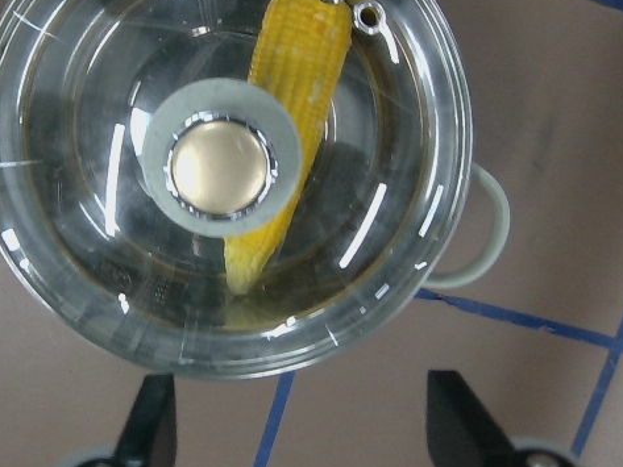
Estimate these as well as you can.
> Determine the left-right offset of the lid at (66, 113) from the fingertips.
Left: 116 millimetres.
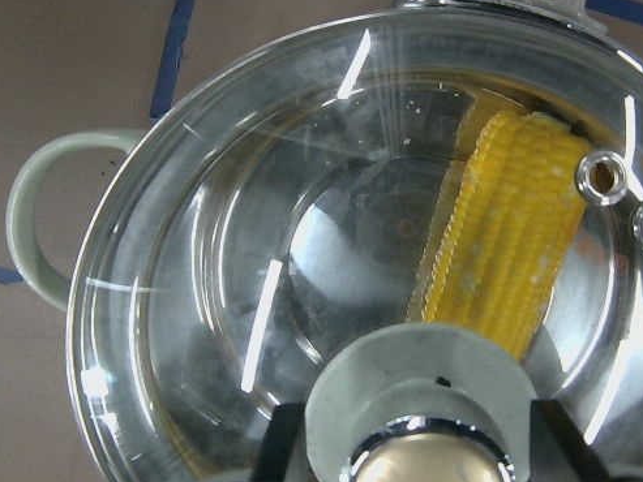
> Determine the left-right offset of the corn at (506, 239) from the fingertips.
Right: 40 millimetres.
